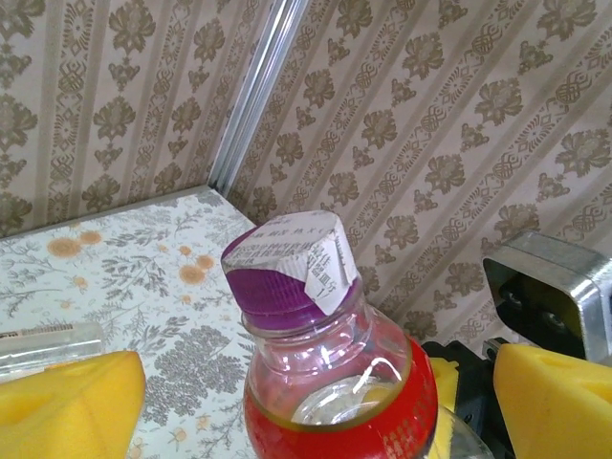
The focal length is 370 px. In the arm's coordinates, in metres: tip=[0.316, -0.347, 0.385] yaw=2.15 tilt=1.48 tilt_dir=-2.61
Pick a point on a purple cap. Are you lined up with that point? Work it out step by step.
Purple cap: pixel (286, 273)
Going straight down, the gripper lands at: (316, 366)
Gap right in the image ≈ -0.018 m
Gap up in the image ≈ 0.000 m
Image right, in the arm's axes = (cos(yaw), sin(yaw)) = (cos(2.15), sin(2.15)) = (-0.547, 0.837)
Image up, in the arm's axes = (-sin(yaw), cos(yaw)) = (-0.837, -0.547)
Move = gap right × image right + gap up × image up = -0.018 × (-0.547, 0.837) + 0.000 × (-0.837, -0.547) = (0.010, -0.015) m
New position = tip + move = (0.316, -0.347) + (0.010, -0.015) = (0.326, -0.362) m
Distance to move = √(0.010² + (-0.015)²) = 0.018 m
Lined up (within 0.02 m)? 0.018 < 0.02, so yes
